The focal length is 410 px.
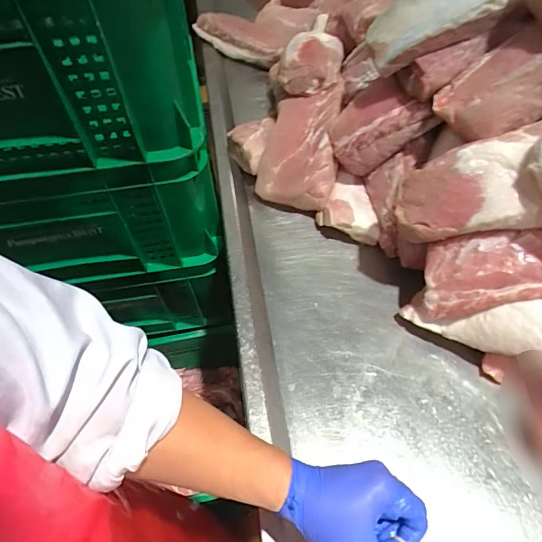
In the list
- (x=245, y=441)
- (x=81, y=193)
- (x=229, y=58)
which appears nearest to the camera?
(x=245, y=441)

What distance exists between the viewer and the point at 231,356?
1065 mm

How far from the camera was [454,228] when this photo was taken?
0.55 m

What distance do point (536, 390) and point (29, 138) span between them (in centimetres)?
72.2

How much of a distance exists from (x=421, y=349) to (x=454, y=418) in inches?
4.08

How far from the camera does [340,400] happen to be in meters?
0.56

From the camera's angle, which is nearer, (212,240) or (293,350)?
(293,350)

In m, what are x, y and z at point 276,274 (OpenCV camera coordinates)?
(0.010, 0.006, 0.677)

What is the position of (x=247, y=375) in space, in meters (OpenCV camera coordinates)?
(-0.032, 0.142, 0.559)

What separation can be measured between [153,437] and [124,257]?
0.45m

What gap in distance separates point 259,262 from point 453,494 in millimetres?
418

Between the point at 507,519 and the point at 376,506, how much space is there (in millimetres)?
246

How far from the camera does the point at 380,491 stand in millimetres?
356

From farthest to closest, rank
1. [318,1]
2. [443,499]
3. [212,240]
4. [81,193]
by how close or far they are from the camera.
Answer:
1. [318,1]
2. [212,240]
3. [81,193]
4. [443,499]

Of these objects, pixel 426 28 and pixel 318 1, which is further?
pixel 318 1

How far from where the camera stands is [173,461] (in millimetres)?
347

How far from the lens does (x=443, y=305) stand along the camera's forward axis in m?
0.57

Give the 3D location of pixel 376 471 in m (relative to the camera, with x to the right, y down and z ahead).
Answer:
(0.094, 0.179, 0.367)

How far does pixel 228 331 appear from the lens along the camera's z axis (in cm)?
97.3

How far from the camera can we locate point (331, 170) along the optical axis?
0.72 m

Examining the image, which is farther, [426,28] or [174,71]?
[426,28]

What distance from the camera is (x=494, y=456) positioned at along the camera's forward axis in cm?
52.4

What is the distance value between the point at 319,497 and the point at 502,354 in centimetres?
35.7
